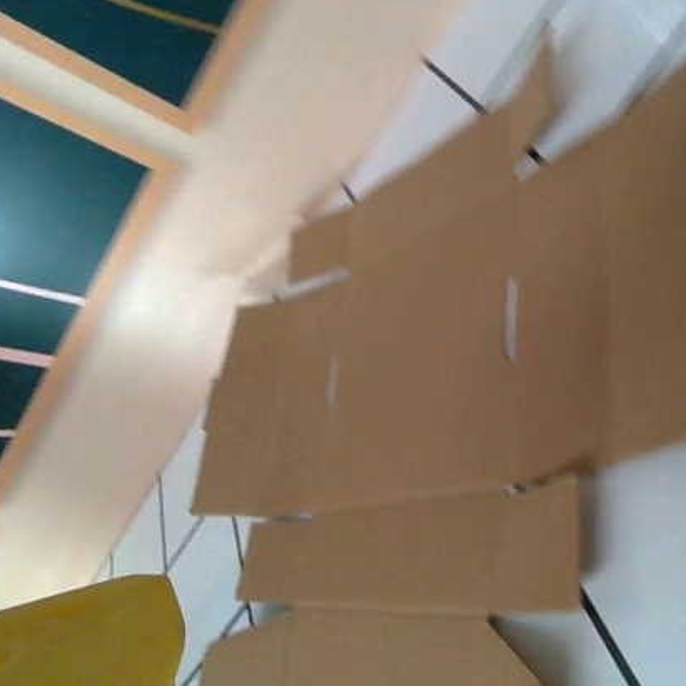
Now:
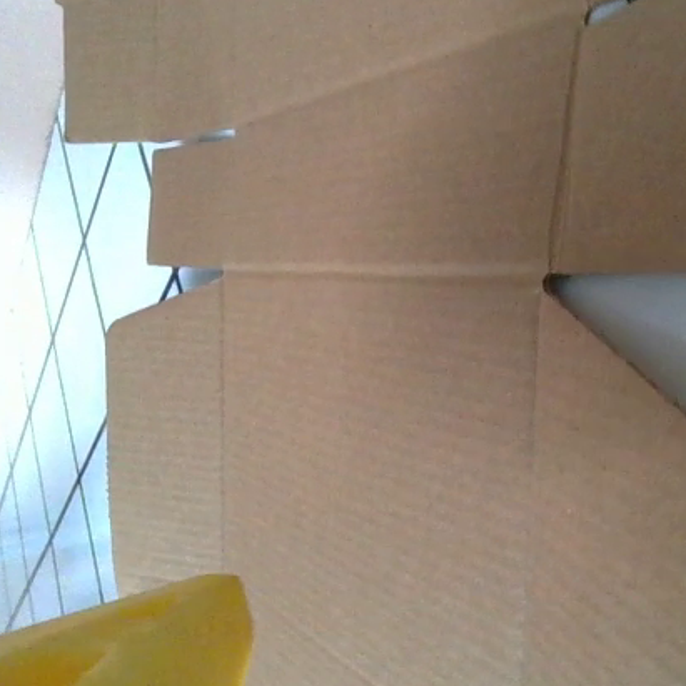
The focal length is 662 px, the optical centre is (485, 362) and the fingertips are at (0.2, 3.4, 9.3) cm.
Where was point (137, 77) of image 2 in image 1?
[249, 476]
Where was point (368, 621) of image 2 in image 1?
out of view
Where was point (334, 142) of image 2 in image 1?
[375, 532]
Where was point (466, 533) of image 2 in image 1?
out of view
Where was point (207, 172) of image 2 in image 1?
[290, 541]
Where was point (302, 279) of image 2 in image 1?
[344, 613]
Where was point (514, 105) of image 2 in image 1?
[473, 527]
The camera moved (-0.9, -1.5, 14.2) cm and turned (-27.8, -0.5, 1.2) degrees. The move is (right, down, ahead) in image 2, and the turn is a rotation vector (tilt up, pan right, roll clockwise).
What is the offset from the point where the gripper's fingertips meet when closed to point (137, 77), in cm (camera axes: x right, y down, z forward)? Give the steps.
Match in image 1: (249, 476)
Lens distortion: small
Corrected for the turn = (249, 476) rotated by (27.8, 0.5, -1.2) degrees = (247, 152)
Disparity in x = 247 - 137 = 110 px
Pixels from centre = 247 - 485 = -238 px
Depth = (focal length × move right - pixels from centre × move ahead) / disparity = (662 × (-0.9) - (-238) × 14.2) / 110 = (-595.8 - (-3379.6)) / 110 = 2783.8 / 110 = 25.3 cm
Right of the camera ≈ -13.5 cm
Down from the camera ≈ -11.0 cm
From the fingertips = (right, down, depth) - fingertips = (-13.5, -11.0, 25.3) - (0.2, 3.4, 9.3) = (-13.7, -14.4, 16.0) cm
If I closed now, would that point be between the fingertips? no
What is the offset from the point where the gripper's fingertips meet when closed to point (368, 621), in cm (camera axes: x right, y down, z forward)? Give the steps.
Match in image 1: out of view, so can't triangulate
Estimated depth ≈ 17.6 cm
Right of the camera = (x - centre x) × depth / focal length = (368 - 485) × 17.6 / 662 = -3.1 cm
Down from the camera = (y - centre y) × depth / focal length = (621 - 362) × 17.6 / 662 = 6.9 cm
From the fingertips = (right, down, depth) - fingertips = (-3.1, 6.9, 17.6) - (0.2, 3.4, 9.3) = (-3.3, 3.5, 8.3) cm
If I closed now, would that point be between the fingertips? no
